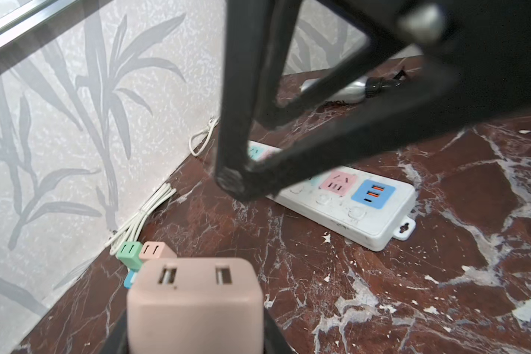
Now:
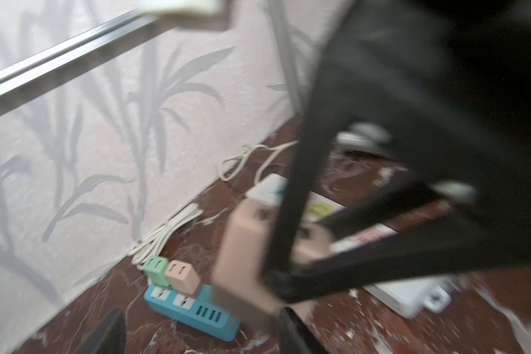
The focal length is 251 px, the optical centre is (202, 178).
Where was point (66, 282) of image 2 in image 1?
[45, 287]
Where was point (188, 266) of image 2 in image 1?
[161, 244]
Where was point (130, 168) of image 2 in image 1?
[94, 157]
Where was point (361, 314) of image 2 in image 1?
[335, 257]
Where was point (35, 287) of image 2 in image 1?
[11, 298]
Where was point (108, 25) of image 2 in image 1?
[39, 1]
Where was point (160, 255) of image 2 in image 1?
[137, 240]
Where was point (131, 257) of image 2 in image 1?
[108, 248]
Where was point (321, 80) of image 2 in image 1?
moved
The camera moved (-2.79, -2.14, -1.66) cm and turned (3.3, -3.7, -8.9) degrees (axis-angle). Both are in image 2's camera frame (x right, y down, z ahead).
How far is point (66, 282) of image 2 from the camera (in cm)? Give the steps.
In image 1: (45, 287)
Lens distortion: small, but non-square pixels can throw off triangulation
Estimated depth: about 55.3 cm
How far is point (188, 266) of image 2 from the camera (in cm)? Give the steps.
In image 1: (161, 244)
Lens distortion: small, but non-square pixels can throw off triangulation
Estimated depth: about 36.2 cm
